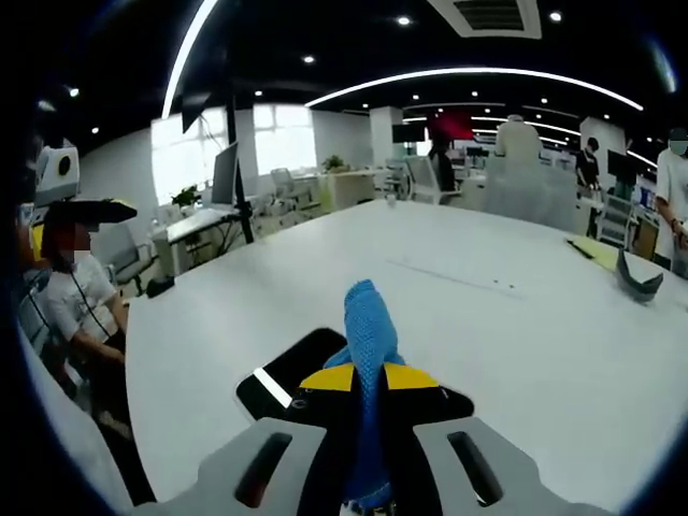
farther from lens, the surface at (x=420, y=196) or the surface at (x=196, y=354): the surface at (x=420, y=196)
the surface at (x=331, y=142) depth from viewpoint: 5.45m
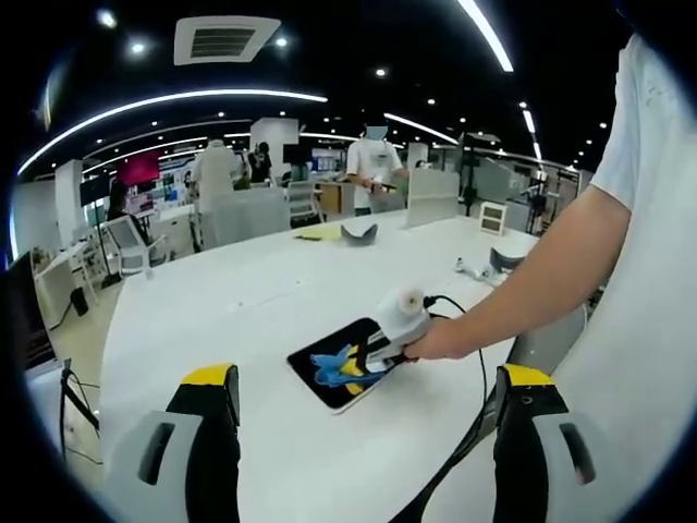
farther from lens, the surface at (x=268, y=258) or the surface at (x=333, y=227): the surface at (x=333, y=227)
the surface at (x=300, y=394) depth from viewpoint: 0.35m
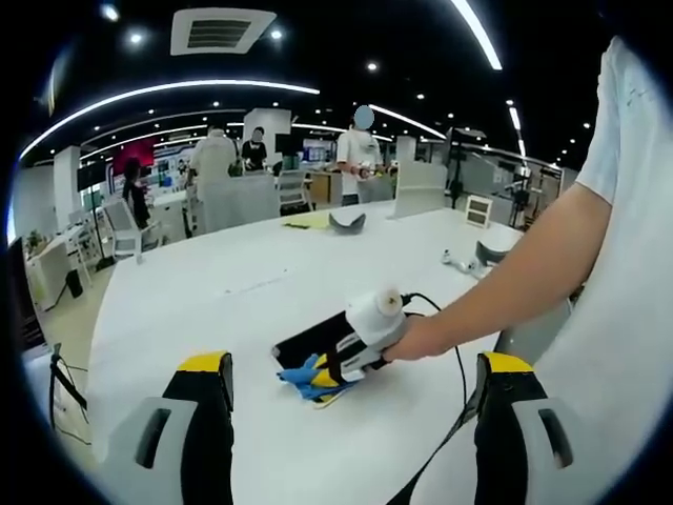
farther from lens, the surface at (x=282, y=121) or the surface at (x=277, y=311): the surface at (x=282, y=121)
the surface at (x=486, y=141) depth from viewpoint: 4.80m
